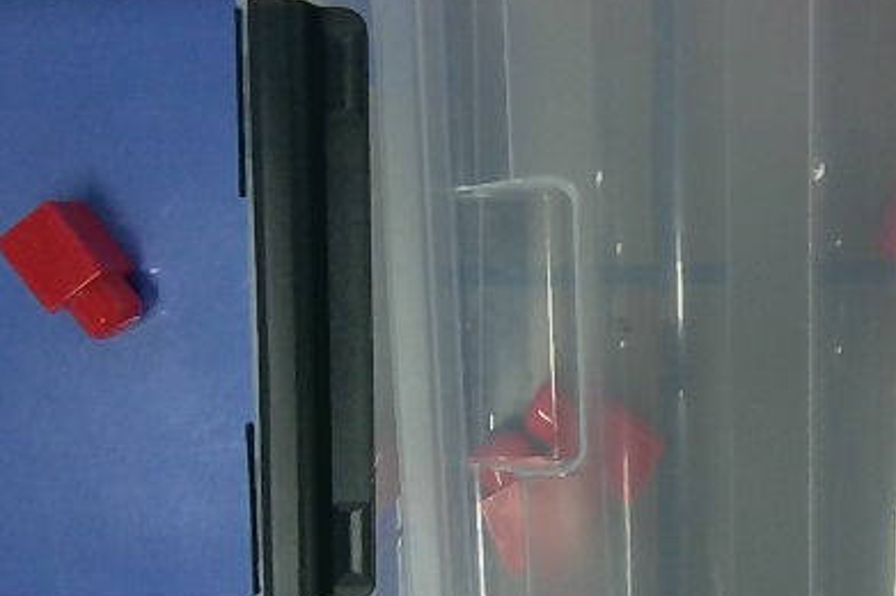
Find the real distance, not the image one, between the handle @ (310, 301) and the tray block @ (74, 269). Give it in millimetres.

198 mm

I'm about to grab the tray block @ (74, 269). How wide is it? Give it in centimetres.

4.1 cm

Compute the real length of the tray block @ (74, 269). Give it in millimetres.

60 mm

